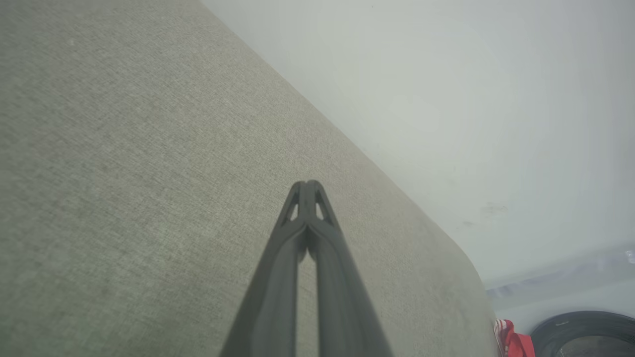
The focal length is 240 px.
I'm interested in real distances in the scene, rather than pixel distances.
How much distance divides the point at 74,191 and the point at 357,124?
1.907 feet

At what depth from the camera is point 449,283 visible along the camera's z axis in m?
0.411

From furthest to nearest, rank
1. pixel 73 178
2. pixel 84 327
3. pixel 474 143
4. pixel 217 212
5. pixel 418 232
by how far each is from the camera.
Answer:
pixel 474 143
pixel 418 232
pixel 217 212
pixel 73 178
pixel 84 327

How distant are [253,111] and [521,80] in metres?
0.609

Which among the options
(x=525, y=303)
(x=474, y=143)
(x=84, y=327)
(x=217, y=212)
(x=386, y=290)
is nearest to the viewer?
(x=84, y=327)

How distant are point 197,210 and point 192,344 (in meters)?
0.081

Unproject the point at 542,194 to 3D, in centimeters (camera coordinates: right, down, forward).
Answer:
(68.9, 8.2, 71.3)

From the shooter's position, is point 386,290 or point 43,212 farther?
point 386,290

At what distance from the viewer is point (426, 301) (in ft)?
1.061

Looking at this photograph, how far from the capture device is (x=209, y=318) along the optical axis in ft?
0.480

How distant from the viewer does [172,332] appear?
131 mm

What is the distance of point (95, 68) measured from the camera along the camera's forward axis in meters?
0.177

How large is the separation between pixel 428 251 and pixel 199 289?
0.386 metres

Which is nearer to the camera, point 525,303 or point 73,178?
point 73,178

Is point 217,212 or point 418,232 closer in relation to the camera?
point 217,212

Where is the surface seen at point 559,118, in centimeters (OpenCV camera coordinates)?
(60.3, -12.2, 57.5)

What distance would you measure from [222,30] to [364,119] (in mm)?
389

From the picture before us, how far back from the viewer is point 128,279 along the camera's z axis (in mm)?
128

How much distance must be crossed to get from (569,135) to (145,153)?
884 millimetres

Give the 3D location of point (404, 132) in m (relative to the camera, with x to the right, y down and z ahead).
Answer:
(0.235, -0.095, 0.643)

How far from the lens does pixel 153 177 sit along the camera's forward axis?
164 mm

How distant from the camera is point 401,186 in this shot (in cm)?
75.1

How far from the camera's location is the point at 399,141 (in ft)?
2.160
